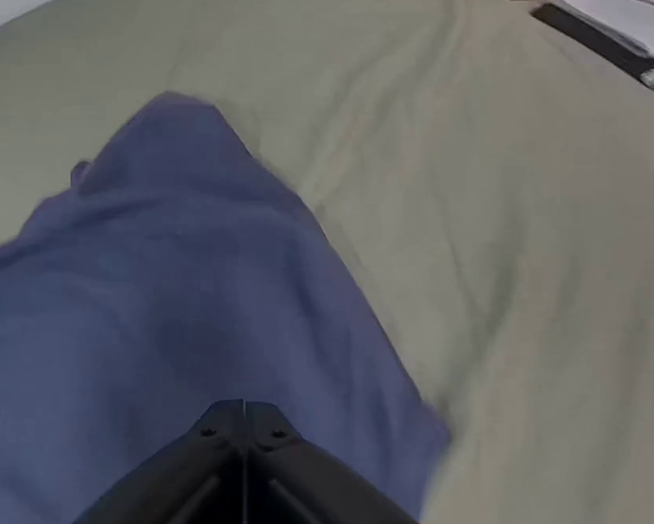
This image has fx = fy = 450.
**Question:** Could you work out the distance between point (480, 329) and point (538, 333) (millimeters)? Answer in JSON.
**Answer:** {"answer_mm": 32}

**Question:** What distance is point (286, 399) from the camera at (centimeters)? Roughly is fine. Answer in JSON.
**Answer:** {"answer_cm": 22}

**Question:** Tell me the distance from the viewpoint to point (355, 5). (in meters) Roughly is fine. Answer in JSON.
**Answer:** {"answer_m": 0.45}

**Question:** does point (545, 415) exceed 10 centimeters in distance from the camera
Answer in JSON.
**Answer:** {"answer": true}

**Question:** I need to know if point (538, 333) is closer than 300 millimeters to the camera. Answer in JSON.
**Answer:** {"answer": true}

